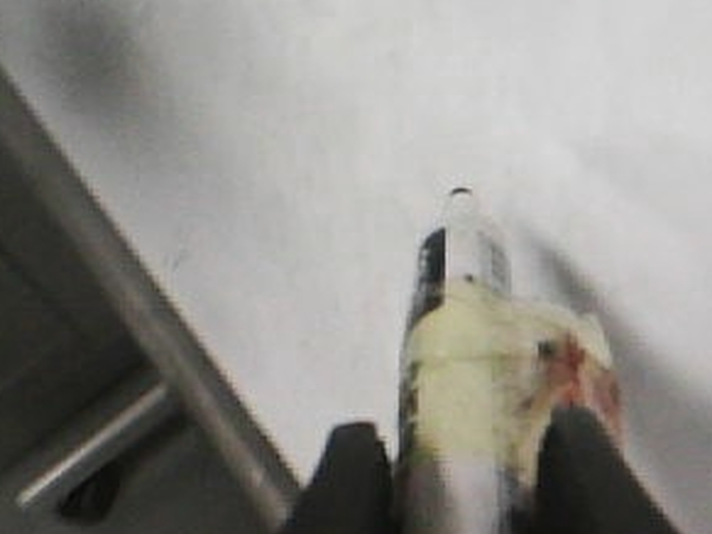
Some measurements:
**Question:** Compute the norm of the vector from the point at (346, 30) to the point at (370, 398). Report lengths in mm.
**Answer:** About 92 mm.

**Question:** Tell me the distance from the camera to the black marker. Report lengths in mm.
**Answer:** Estimated at 133 mm.

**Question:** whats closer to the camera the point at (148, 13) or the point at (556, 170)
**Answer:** Going with the point at (556, 170).

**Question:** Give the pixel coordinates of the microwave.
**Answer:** I can't answer that: there isn't a microwave in the photo.

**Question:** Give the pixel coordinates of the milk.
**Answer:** I can't spot any milk.

